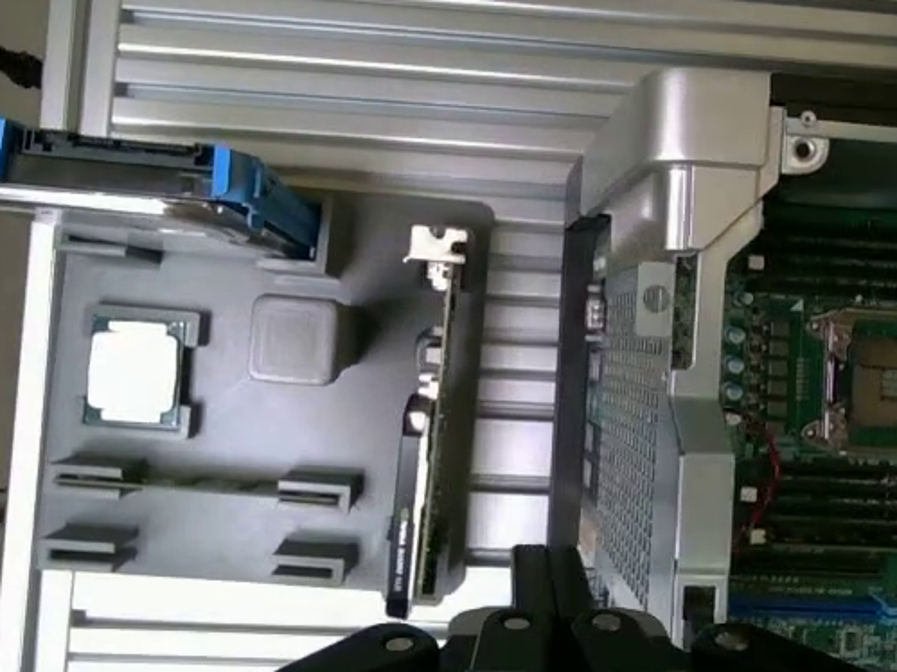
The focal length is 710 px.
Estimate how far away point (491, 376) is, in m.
0.38
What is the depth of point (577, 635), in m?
0.10
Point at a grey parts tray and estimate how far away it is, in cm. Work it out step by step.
Position in the image: (272, 491)
Edge pixels: (54, 369), (476, 400)
Apparent span = √((476 − 54)² + (400 − 369)²) = 423 px
Physical span ≈ 21.7 cm
Depth = focal length × physical span / apparent span = 710 × 21.7 / 423 = 36.4 cm
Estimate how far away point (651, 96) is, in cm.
21.9
